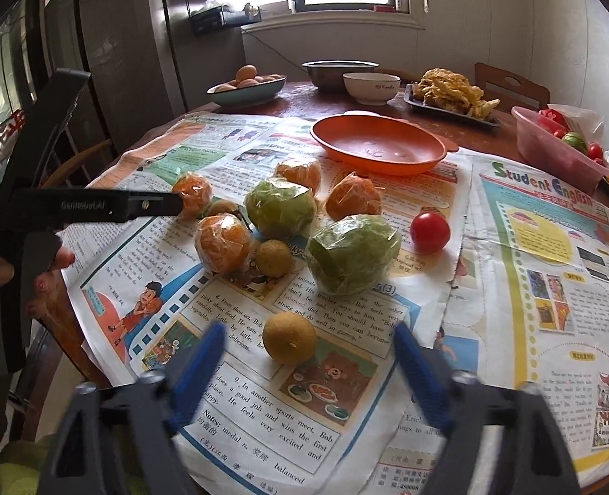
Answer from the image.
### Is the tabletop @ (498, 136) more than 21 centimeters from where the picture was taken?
yes

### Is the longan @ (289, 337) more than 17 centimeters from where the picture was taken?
no

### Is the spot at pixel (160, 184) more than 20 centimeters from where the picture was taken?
yes

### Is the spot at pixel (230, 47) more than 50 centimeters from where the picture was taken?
yes

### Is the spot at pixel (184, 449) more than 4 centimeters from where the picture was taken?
yes

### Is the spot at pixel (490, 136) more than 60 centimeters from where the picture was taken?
no

